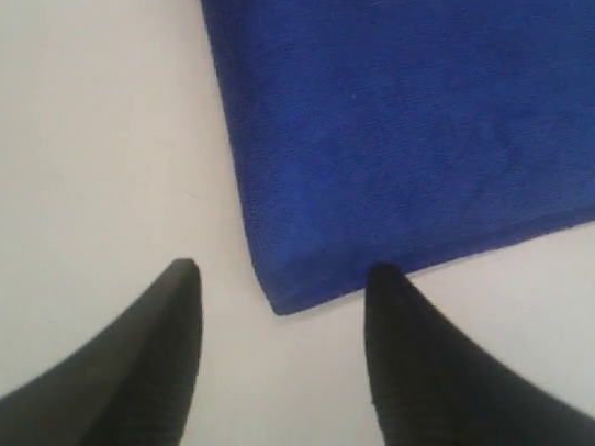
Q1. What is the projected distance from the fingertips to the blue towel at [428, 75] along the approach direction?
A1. 82 millimetres

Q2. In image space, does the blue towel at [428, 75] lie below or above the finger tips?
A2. above

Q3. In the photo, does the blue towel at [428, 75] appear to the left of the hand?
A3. no

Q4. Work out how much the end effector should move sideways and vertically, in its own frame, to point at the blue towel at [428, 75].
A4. right 51 millimetres, up 34 millimetres

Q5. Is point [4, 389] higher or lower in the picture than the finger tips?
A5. lower

